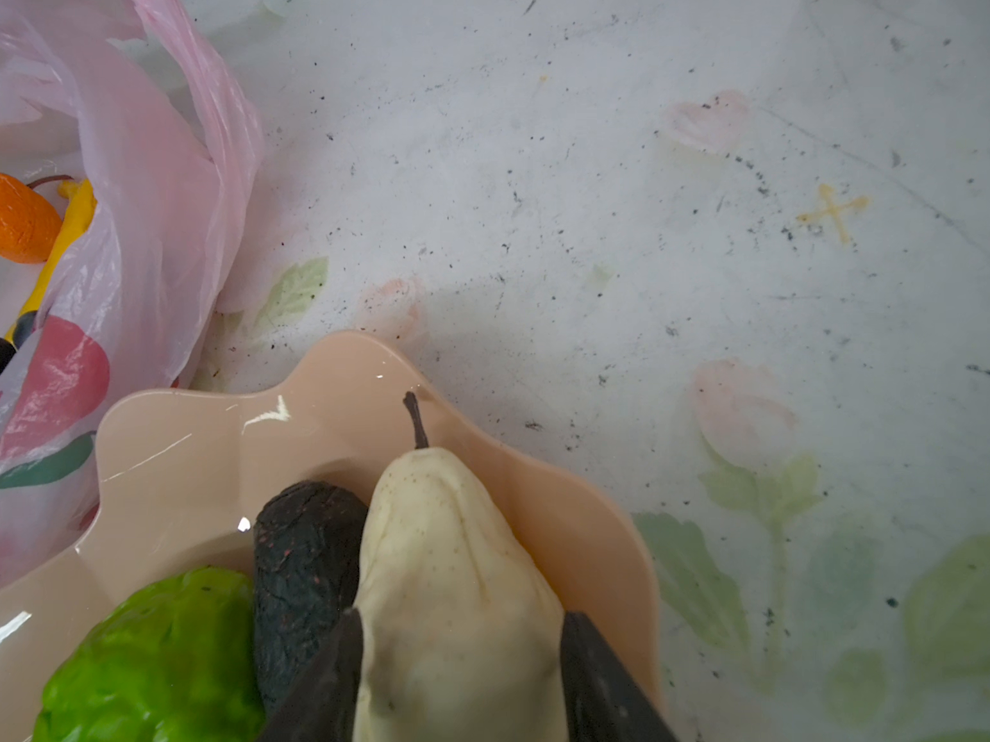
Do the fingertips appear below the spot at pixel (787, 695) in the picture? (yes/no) no
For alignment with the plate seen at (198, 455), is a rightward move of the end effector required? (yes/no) no
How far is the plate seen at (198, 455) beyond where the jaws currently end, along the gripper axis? 8.3 centimetres
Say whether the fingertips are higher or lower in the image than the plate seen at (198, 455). lower
